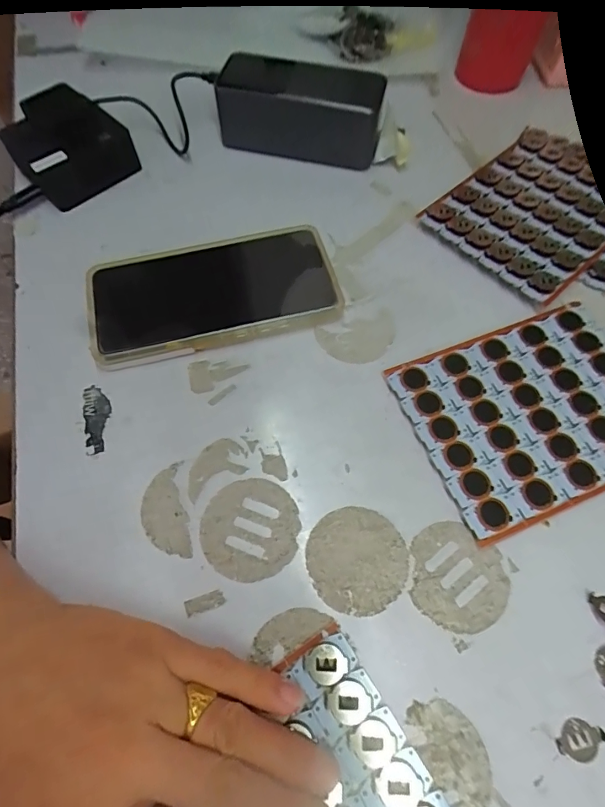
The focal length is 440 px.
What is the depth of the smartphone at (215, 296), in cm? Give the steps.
Opposite edges: (88, 321), (333, 271)
Real size parallel to the image plane: about 17.4 cm
Apparent size = sqrt((333 - 88)^2 + (321 - 271)^2) = 250 px
Depth = focal length * real size / apparent size = 440 * 17.4 / 250 = 30.6 cm
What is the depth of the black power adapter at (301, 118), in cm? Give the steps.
Opposite edges: (215, 95), (379, 120)
Real size parallel to the image plane: about 13.7 cm
Apparent size = sqrt((379 - 215)^2 + (120 - 95)^2) = 166 px
Depth = focal length * real size / apparent size = 440 * 13.7 / 166 = 36.3 cm
